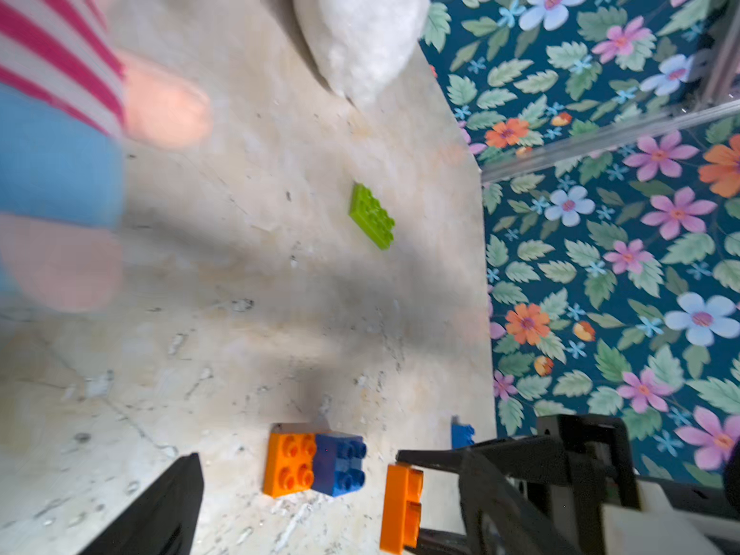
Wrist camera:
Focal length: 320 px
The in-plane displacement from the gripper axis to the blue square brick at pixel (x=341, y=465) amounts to 0.4 centimetres right and 9.8 centimetres down.
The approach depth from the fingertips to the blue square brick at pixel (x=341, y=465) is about 7.3 centimetres.
